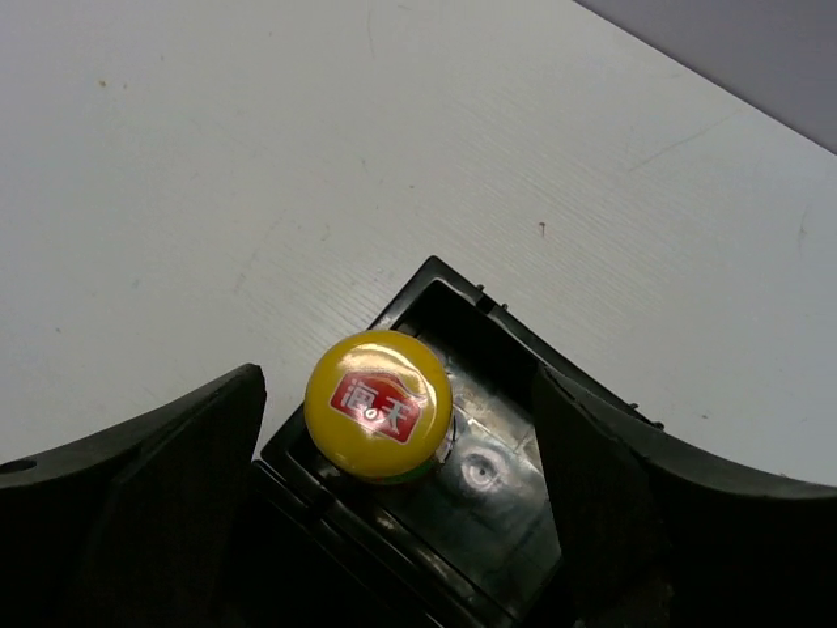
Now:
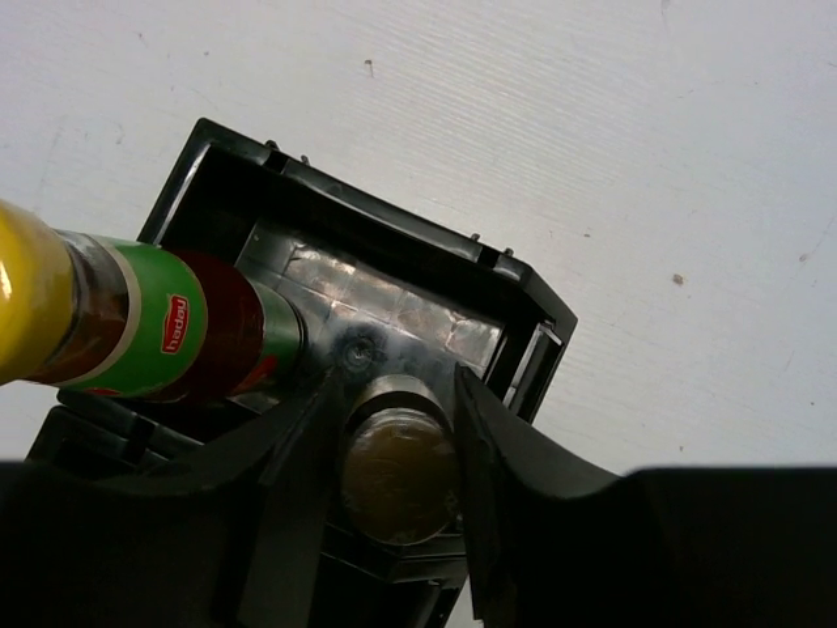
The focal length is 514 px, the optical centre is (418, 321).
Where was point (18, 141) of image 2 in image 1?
[245, 220]
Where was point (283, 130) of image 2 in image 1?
[459, 262]
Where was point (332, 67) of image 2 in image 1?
[511, 221]
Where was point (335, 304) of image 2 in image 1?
[471, 421]
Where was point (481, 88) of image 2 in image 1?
[633, 267]
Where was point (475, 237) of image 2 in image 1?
[634, 406]
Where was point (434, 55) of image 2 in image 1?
[598, 232]
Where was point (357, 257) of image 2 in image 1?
[500, 387]
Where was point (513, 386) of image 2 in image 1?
hidden
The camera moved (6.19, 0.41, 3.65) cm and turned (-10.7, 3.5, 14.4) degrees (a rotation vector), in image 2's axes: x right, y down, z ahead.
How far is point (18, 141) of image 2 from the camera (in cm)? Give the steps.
Same point in image 1: (245, 220)
Lens distortion: small
With the camera's turn undone = (245, 220) rotated by (10.7, -3.5, -14.4) degrees = (166, 168)
Parallax in x = 166 - 18 = 148 px
Pixels from centre = 166 - 418 = -252 px
Depth = (focal length * move right - pixels from centre * move ahead) / parallax = (514 * 6.19 - (-252) * 3.65) / 148 = (3181.66 - (-919.8)) / 148 = 4101.46 / 148 = 27.7 cm
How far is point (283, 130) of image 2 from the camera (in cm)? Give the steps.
Same point in image 1: (459, 262)
Lens distortion: small
With the camera's turn undone = (459, 262) rotated by (10.7, -3.5, -14.4) degrees = (400, 158)
Parallax in x = 400 - 283 = 117 px
Pixels from centre = 400 - 418 = -18 px
Depth = (focal length * move right - pixels from centre * move ahead) / parallax = (514 * 6.19 - (-18) * 3.65) / 117 = (3181.66 - (-65.7)) / 117 = 3247.36 / 117 = 27.8 cm
